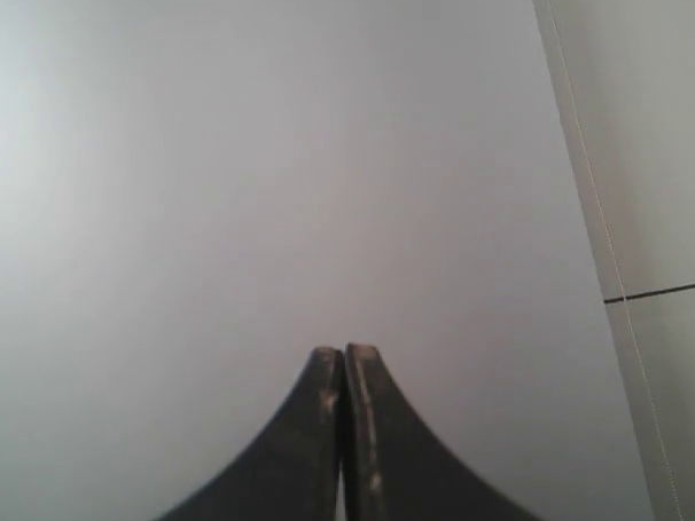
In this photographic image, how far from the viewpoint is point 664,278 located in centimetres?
102.3

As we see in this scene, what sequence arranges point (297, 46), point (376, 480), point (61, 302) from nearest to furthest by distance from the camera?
point (376, 480)
point (61, 302)
point (297, 46)

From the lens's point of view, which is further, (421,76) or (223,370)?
(421,76)

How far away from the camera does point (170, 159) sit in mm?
895

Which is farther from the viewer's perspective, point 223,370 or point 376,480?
point 223,370

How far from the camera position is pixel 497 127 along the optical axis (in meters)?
1.00

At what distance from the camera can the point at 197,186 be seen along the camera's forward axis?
89.6 centimetres

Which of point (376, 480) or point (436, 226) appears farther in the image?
point (436, 226)

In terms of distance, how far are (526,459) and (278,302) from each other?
0.47m

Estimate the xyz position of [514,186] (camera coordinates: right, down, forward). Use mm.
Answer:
(293, -131, 989)

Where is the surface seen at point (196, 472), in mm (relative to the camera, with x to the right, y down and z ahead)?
(-218, 306, 839)

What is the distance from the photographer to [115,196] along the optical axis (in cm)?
87.4

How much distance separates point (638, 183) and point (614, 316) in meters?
0.25

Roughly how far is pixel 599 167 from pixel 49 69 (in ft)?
3.21

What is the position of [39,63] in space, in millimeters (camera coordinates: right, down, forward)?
(-487, -313, 889)

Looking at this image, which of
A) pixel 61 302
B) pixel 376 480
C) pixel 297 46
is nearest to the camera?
pixel 376 480

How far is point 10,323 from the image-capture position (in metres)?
0.83

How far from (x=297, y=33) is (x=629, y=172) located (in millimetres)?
654

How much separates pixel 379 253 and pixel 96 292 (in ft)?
1.43

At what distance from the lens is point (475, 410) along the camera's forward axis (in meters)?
0.93

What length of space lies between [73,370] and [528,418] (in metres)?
0.71

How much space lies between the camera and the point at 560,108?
1.10 metres

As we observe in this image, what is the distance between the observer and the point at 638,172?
103.8cm
